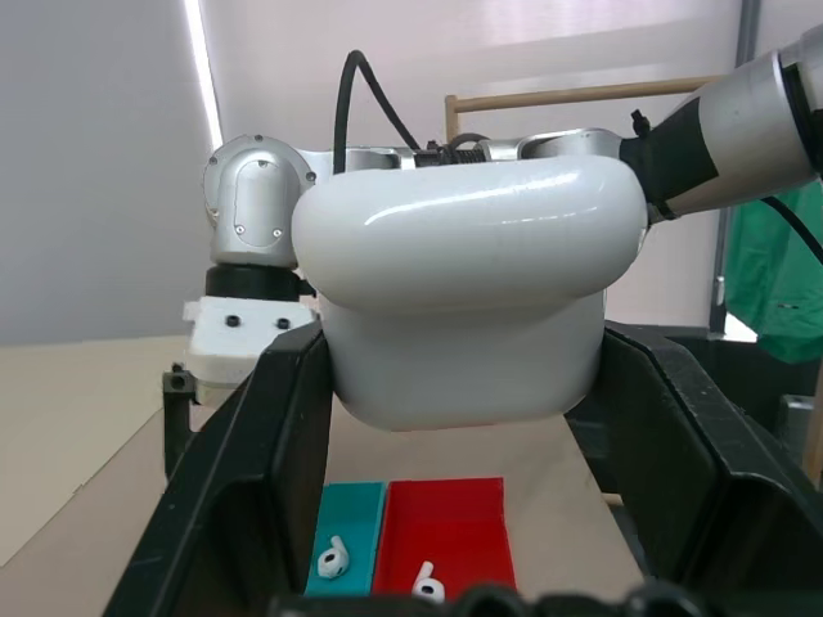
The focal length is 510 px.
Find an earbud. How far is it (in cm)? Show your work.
Pixel: (332, 562)
Edges: (323, 578), (344, 546)
Size in pixels = √((344 − 323)² + (578 − 546)²) = 38 px
True size ≈ 2.0 cm
Depth = focal length × true size / size in pixels = 510 × 2.0 / 38 = 26.8 cm
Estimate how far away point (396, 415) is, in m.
0.093
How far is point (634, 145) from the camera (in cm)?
29.8
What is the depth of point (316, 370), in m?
0.085
